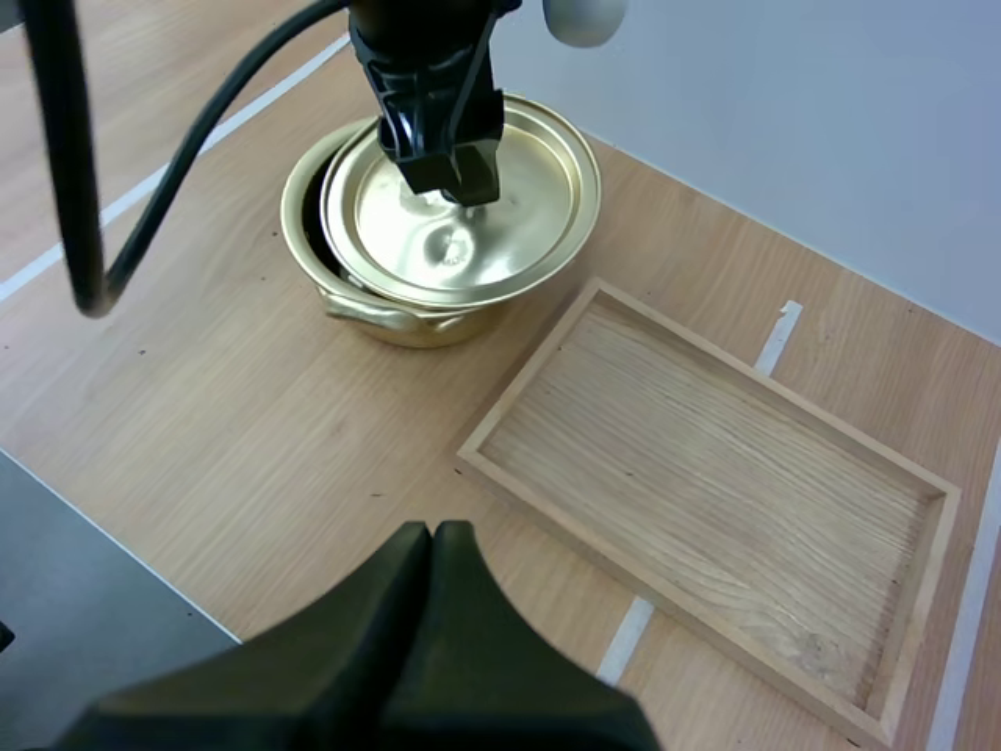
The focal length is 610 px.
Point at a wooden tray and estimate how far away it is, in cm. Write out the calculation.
Pixel: (790, 538)
Endpoints: (532, 358), (924, 628)
Size in pixels = √((924 − 532)² + (628 − 358)²) = 476 px
Physical size ≈ 26.0 cm
Depth = focal length × physical size ÷ size in pixels = 610 × 26.0 ÷ 476 = 33.3 cm
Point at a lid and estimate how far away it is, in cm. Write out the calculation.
Pixel: (423, 249)
Endpoints: (328, 238), (597, 175)
Size in pixels = √((597 − 328)² + (238 − 175)²) = 276 px
Physical size ≈ 16.5 cm
Depth = focal length × physical size ÷ size in pixels = 610 × 16.5 ÷ 276 = 36.5 cm
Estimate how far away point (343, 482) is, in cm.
35.6
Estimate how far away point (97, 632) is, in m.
0.914
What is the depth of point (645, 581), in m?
0.324
